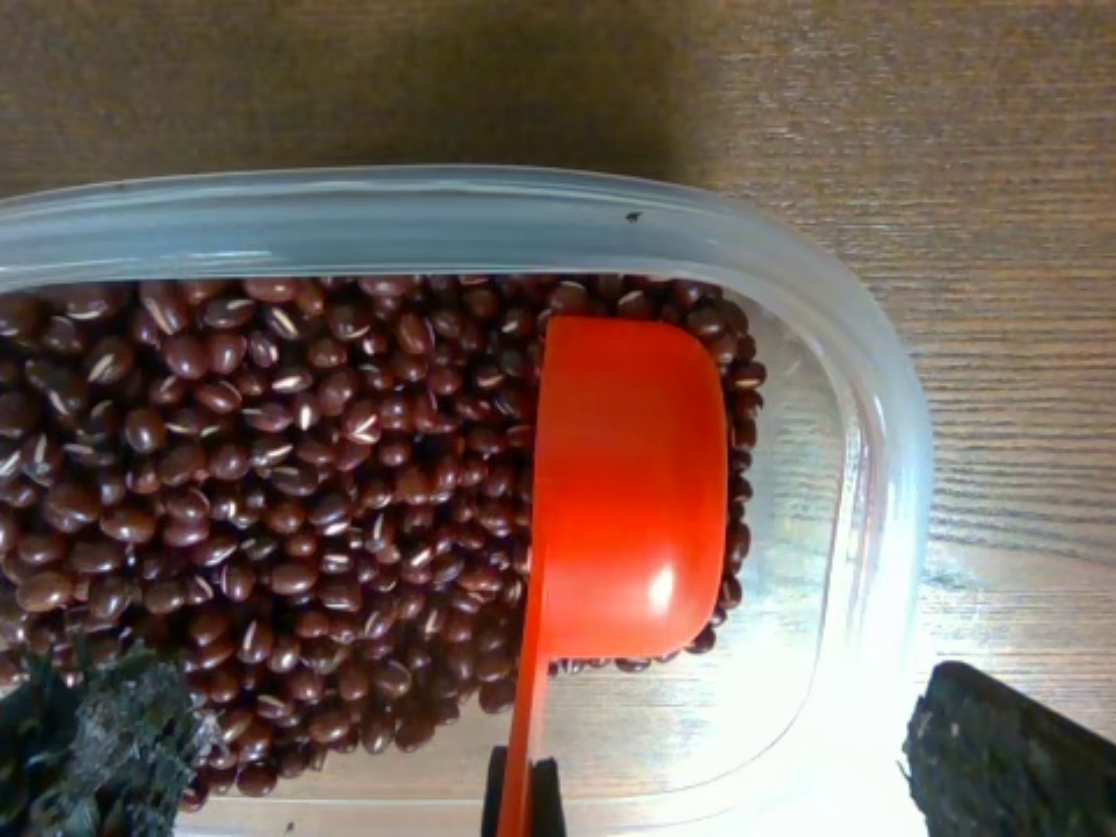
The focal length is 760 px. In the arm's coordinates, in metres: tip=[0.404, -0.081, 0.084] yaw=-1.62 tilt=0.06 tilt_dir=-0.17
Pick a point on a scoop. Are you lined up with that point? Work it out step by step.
Scoop: pixel (628, 442)
Going straight down, the gripper lands at: (561, 600)
Gap right in the picture ≈ 0.010 m
Gap up in the picture ≈ 0.023 m
Picture right, in the arm's axes = (cos(yaw), sin(yaw)) = (cos(-1.62), sin(-1.62)) = (-0.049, -0.999)
Picture up, in the arm's axes = (-sin(yaw), cos(yaw)) = (0.999, -0.049)
Move = gap right · picture right + gap up · picture up = 0.010 · (-0.049, -0.999) + 0.023 · (0.999, -0.049) = (0.022, -0.011) m
New position = tip + move = (0.404, -0.081) + (0.022, -0.011) = (0.426, -0.092) m
Distance to move = √(0.022² + (-0.011)²) = 0.025 m
Lined up (within 0.02 m)? 0.025 ≥ 0.02, so no
